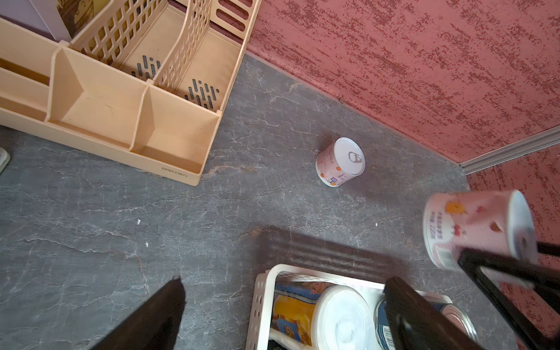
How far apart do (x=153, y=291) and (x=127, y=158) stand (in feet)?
0.509

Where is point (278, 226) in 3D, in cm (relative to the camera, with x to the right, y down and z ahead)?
(-0.1, 8.0, 35.0)

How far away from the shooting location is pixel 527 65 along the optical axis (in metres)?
0.437

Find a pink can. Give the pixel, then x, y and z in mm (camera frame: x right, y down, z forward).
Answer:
(478,226), at (164, 40, 170)

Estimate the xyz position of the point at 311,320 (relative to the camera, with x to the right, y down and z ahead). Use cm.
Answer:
(2.8, 12.0, 18.5)

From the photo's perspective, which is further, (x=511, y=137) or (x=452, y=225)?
(x=511, y=137)

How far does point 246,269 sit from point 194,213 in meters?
0.106

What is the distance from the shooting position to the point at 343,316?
0.188 metres

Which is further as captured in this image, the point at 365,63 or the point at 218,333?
the point at 365,63

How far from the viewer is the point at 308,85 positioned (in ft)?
1.682

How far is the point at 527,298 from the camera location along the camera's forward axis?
1.842ft

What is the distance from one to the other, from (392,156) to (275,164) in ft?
1.175

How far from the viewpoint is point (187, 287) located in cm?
26.9

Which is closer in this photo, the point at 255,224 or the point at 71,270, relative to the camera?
the point at 71,270

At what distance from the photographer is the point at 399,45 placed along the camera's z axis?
1.422 feet

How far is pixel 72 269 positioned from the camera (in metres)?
0.231

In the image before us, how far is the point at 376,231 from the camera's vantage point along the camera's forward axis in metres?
0.441

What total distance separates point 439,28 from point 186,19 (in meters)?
0.461
